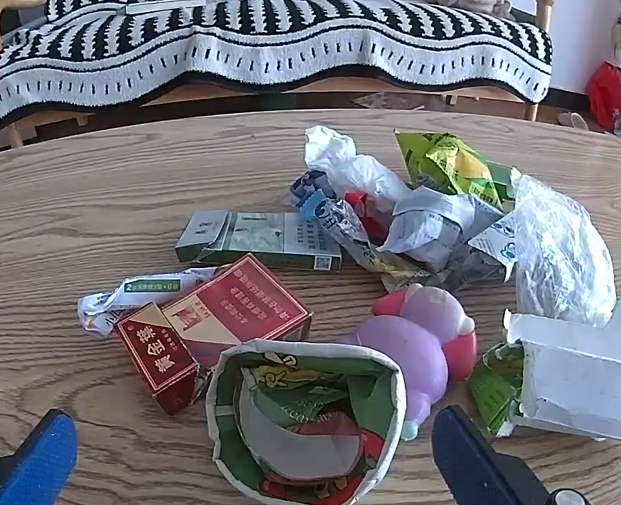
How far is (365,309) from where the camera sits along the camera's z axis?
259 millimetres

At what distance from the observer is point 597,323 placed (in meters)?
0.21

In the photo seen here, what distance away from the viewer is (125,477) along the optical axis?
16.8 centimetres

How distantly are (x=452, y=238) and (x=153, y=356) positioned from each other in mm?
184

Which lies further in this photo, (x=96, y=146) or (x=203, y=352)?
(x=96, y=146)

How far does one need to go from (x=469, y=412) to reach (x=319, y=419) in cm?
9.5

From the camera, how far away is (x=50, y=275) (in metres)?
0.27

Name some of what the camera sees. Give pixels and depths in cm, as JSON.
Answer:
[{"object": "open paper cup", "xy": [305, 424], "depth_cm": 15.4}]

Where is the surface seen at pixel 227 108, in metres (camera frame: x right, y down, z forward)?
(-0.292, -0.537, 1.541)

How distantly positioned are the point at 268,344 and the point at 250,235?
0.431ft

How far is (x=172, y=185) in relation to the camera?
14.29 inches

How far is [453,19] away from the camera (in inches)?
41.00

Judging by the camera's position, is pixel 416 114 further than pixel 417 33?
No

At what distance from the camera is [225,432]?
0.17 meters

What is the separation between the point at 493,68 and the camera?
1084mm

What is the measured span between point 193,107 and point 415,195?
1.42 meters

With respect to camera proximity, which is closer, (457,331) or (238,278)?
(457,331)

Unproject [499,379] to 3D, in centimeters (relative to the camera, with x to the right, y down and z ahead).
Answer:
(9.4, 6.0, 19.5)
